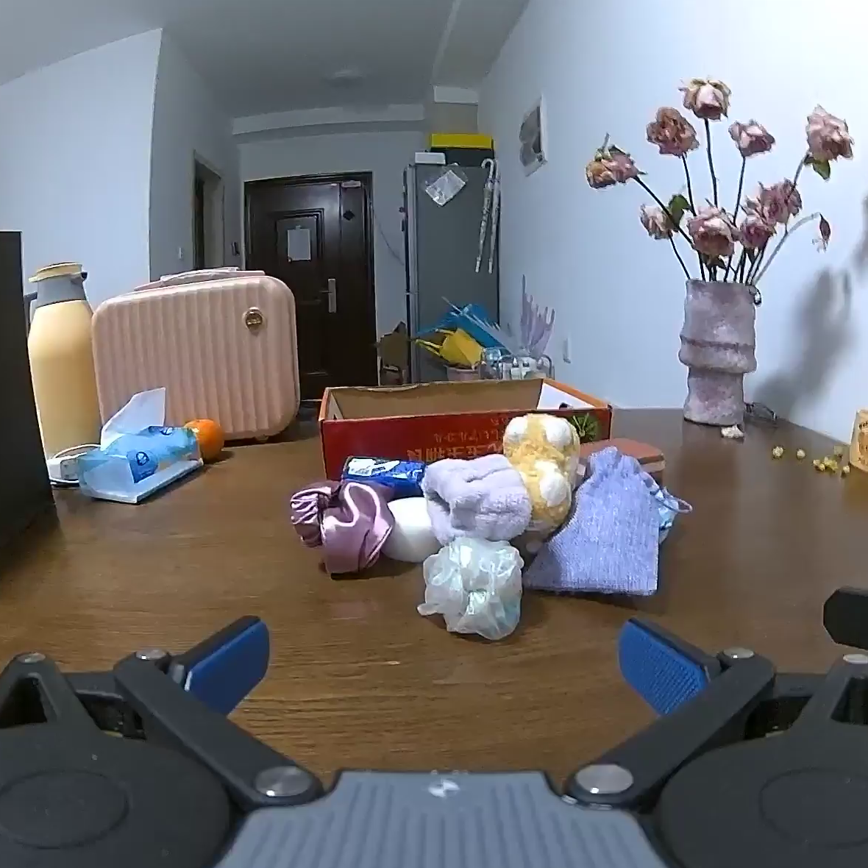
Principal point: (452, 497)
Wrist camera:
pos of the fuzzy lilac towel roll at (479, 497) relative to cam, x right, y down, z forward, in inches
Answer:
(0.8, 0.3, 13.3)
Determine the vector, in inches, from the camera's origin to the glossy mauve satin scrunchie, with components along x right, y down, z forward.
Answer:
(-2.8, 1.0, 15.4)
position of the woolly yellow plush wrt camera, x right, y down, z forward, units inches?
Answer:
(2.8, -1.2, 16.1)
